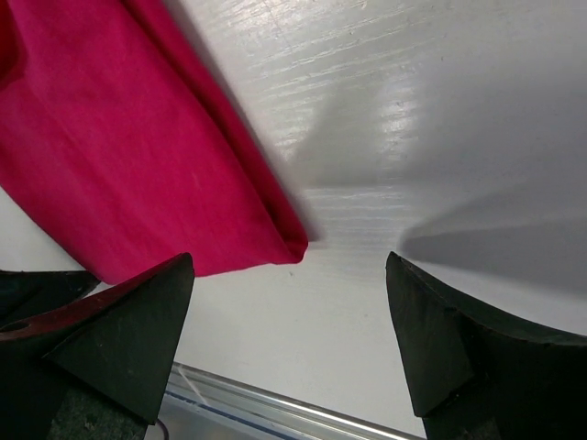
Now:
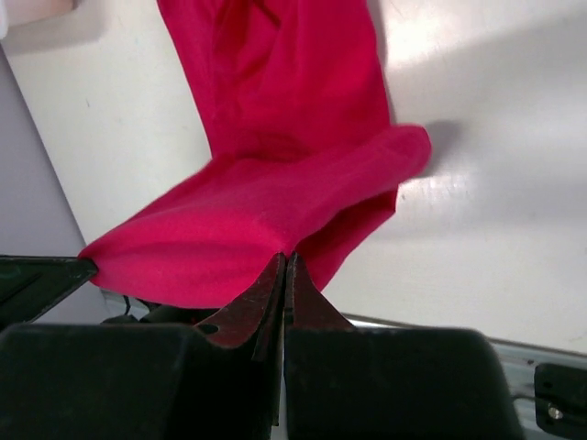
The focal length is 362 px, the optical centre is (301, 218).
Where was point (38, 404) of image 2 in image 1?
on the gripper
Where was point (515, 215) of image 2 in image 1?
hidden
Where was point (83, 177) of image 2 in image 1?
out of view
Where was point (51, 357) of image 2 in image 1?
on the gripper
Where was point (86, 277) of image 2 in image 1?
moved
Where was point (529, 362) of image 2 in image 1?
out of view
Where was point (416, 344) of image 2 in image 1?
on the gripper
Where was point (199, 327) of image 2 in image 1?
on the gripper
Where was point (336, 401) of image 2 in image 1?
on the gripper
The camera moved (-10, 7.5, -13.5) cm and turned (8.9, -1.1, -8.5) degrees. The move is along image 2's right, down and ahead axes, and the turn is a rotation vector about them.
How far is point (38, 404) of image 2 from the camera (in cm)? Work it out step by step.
In image 1: it moves with the camera, so can't triangulate
Estimated depth ≈ 3.0 cm
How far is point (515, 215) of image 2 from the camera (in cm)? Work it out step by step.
In image 1: hidden, so can't triangulate
Estimated depth ≈ 27.8 cm
